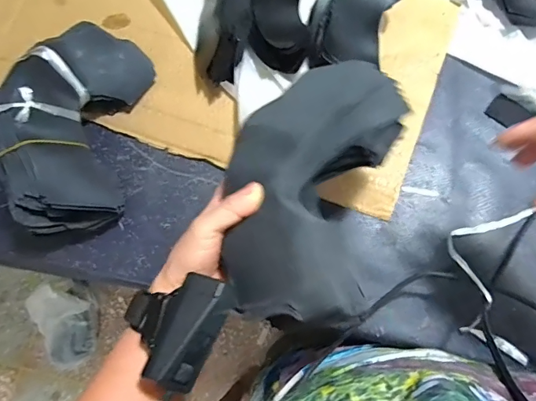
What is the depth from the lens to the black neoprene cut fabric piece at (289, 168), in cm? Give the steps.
Opposite edges: (338, 62), (278, 317)
Real span parallel to the image plane ≈ 20.0 cm
Span in the image = √((338 − 278)² + (317 − 62)²) = 262 px
Focal length ≈ 420 px
Depth = focal length × real span ÷ span in the image = 420 × 20.0 ÷ 262 = 32.1 cm
